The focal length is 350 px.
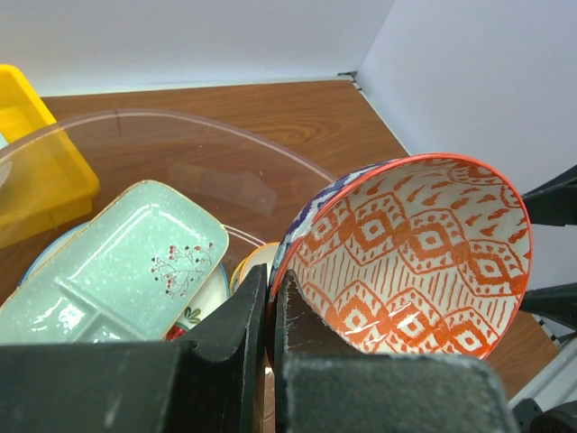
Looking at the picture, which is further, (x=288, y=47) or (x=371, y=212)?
(x=288, y=47)

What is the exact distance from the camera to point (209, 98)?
0.66m

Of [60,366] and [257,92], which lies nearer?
[60,366]

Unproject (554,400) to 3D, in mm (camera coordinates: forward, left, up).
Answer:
(534, -399, -278)

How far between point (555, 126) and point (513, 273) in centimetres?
57.2

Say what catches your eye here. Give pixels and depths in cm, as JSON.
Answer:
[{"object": "orange-patterned bowl", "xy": [415, 262], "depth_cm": 18.2}, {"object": "pale-green divided tray", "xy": [108, 262], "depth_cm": 37.1}, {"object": "yellow tray", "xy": [36, 162], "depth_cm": 33.2}]

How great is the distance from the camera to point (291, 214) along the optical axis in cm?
47.2

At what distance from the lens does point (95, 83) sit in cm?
58.8

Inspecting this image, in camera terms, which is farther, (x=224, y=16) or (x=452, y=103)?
(x=452, y=103)

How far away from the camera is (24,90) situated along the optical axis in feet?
1.52

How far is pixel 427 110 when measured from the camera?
0.77m

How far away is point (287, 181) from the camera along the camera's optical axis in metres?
0.44

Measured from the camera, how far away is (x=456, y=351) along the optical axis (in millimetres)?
165

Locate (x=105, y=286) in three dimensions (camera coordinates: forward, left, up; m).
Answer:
(0.360, 0.196, -0.069)

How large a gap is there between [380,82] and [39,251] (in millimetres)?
779

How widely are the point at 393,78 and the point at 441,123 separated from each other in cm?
17.0

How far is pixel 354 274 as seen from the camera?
18.2 centimetres

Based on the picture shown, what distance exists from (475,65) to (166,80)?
585 mm
